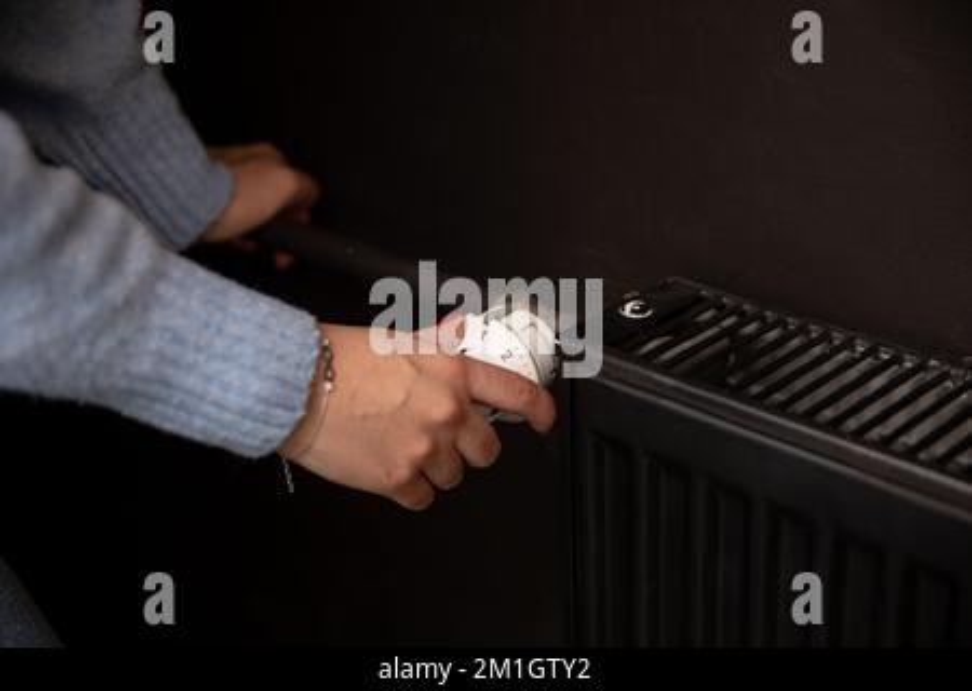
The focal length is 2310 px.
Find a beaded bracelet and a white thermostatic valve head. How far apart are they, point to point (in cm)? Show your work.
Beaded bracelet: at (316, 407), depth: about 122.8 cm
White thermostatic valve head: at (513, 344), depth: about 127.1 cm
Difference in the image plane: about 11.0 cm
Depth difference = 127.1 - 122.8 = 4.3 cm
Straight-line distance = sqrt(difference in the image plane^2 + depth difference^2) = sqrt(11.0^2 + 4.3^2) = 11.8 cm
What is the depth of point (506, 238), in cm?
153.8
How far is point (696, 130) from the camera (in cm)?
137.5
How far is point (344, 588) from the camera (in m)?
1.84
